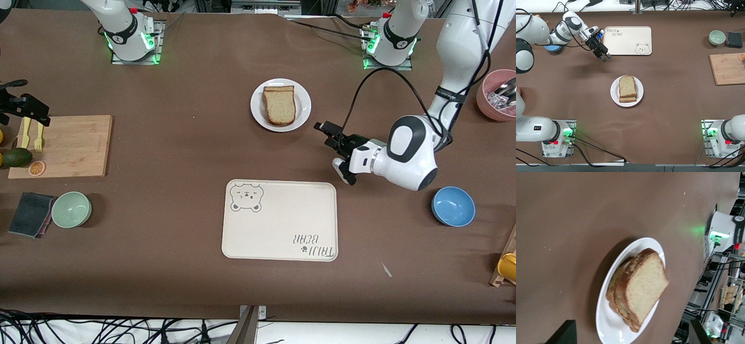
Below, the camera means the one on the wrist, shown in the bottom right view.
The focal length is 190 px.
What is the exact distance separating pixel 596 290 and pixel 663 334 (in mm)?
436

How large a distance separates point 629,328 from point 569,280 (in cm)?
19.9

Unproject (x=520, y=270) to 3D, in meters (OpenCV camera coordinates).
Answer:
(-0.123, 0.014, 0.222)

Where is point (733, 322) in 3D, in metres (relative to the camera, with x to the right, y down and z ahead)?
(0.968, 0.600, 1.731)

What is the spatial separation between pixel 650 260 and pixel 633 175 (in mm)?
155

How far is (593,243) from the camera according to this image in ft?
0.99

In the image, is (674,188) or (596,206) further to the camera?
(674,188)

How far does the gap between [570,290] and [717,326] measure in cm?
140.9

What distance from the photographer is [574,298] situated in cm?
29.6

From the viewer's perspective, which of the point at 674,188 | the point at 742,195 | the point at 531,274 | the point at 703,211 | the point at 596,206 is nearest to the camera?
the point at 531,274

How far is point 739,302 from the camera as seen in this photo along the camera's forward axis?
5.516 ft

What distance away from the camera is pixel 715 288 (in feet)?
4.98

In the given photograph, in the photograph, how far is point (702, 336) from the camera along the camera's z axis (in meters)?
0.12

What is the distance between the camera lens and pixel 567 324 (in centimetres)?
14.6

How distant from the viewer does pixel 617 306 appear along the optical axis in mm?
338

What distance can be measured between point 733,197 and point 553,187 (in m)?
1.32

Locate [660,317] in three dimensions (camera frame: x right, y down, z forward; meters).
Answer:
(0.097, 0.188, 0.606)

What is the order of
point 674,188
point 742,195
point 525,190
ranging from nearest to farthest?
point 525,190
point 674,188
point 742,195

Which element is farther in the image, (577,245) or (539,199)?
(577,245)

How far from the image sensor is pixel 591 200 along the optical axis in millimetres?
278

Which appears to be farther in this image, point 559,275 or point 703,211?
point 703,211

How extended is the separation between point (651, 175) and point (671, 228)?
178 mm

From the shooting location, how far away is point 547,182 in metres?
0.22
